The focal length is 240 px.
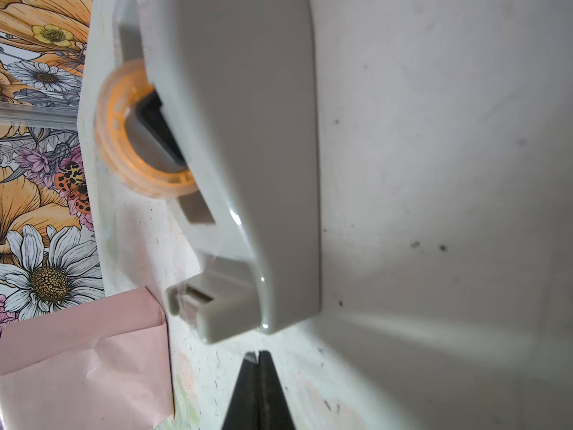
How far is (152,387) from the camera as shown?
235 millimetres

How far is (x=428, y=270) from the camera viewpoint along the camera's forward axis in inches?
2.64

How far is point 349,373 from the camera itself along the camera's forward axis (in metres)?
0.09

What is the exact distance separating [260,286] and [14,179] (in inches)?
35.91

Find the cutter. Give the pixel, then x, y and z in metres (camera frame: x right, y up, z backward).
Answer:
[202, 309], at (-0.026, -0.027, -0.070)

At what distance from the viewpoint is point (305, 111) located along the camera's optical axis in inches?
3.07

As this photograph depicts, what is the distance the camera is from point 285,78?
72mm

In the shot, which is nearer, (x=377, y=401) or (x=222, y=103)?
(x=222, y=103)

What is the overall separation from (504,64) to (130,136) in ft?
0.29

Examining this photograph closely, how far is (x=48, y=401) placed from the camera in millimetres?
176

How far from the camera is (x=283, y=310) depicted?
0.263 ft

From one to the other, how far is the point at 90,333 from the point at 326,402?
0.766 feet

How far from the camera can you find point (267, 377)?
2.94 inches

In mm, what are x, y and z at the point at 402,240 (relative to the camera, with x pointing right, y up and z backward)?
(31, -7, -70)

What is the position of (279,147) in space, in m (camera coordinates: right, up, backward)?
(-0.003, 0.018, -0.073)

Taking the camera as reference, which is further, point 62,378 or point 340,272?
point 62,378

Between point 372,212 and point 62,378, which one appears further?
point 62,378

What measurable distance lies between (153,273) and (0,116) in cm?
74.9
